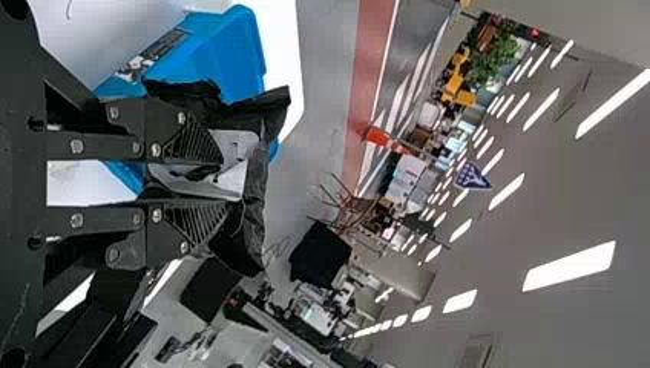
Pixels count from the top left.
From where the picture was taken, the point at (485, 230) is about 5565 mm away.
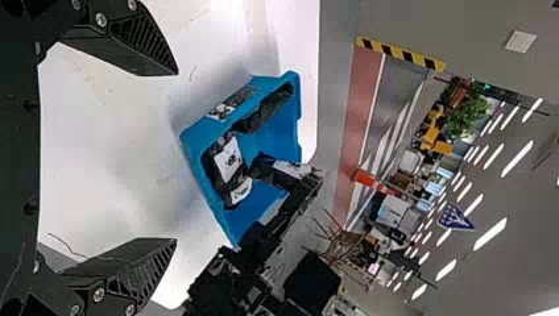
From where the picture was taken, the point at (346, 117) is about 3317 mm away.
